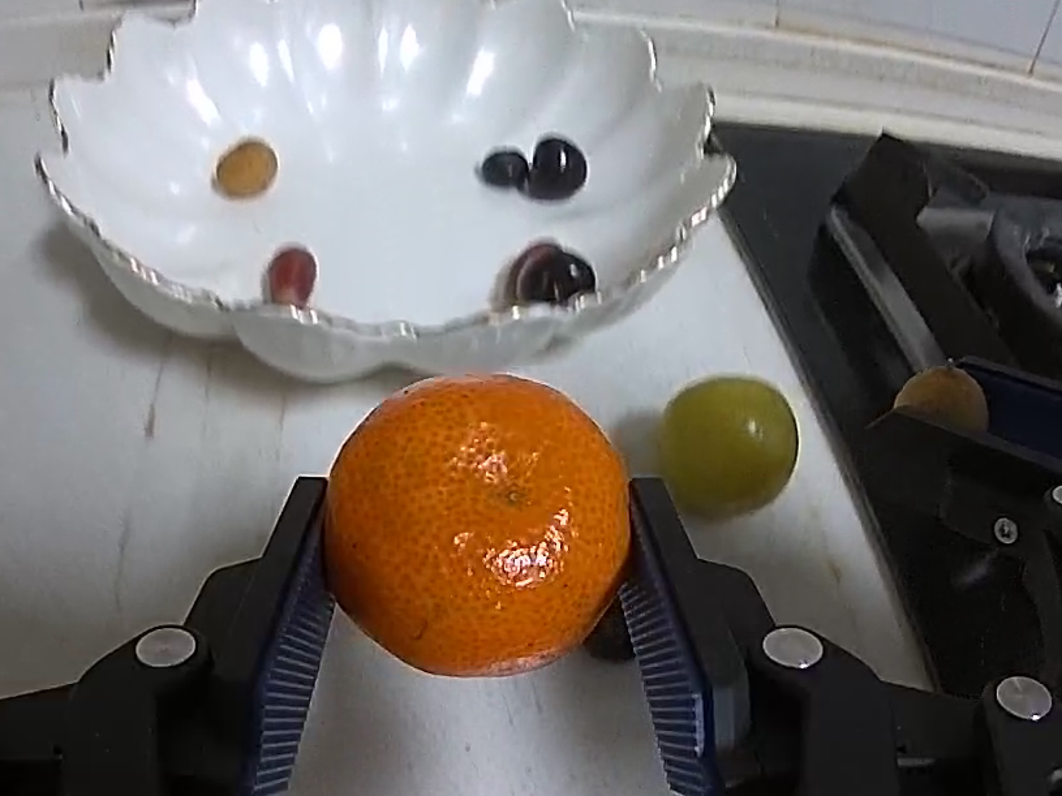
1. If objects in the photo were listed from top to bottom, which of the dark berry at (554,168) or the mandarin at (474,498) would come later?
the mandarin
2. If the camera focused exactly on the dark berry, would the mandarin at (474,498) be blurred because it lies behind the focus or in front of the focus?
in front of the focus
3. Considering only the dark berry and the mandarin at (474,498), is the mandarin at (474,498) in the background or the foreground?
the foreground
